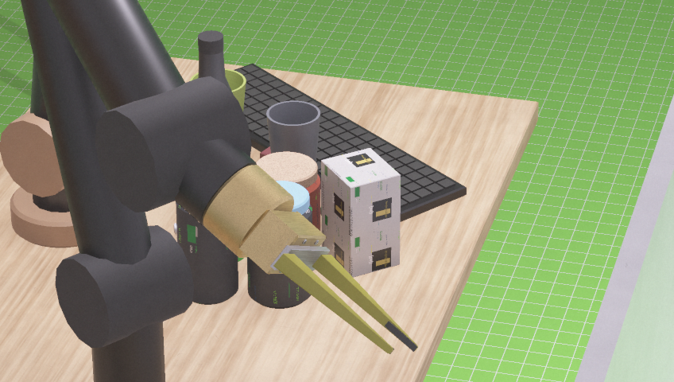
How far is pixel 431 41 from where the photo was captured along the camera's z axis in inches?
191.28

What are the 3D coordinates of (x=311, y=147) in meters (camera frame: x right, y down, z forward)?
(-0.030, -0.052, 3.024)

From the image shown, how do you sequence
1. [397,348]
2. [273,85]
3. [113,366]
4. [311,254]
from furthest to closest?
[273,85], [397,348], [113,366], [311,254]

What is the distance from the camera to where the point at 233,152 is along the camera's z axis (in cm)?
221.9

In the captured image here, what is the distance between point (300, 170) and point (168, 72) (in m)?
0.680

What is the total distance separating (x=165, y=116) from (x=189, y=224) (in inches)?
23.98

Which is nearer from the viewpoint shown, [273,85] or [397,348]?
[397,348]

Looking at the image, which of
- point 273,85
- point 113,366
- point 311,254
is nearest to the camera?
point 311,254

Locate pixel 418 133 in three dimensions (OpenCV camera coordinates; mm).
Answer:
(104, -74, 3218)

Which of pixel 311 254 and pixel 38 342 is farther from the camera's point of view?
pixel 38 342

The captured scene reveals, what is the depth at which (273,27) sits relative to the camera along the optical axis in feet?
16.129

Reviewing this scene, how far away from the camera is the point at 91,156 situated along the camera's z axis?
2463mm

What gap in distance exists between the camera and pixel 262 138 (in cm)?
317.7

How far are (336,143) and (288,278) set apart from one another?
0.371 metres

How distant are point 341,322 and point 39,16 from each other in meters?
0.586

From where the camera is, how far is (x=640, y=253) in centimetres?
191.7

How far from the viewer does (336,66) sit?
4767 mm

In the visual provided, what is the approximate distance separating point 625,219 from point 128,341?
1.872 meters

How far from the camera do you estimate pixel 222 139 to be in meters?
2.227

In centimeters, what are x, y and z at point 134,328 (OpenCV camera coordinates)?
(-20.2, 13.7, 251.0)

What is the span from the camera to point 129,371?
254.6 centimetres

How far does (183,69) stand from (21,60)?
1.471m

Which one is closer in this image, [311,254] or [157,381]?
[311,254]
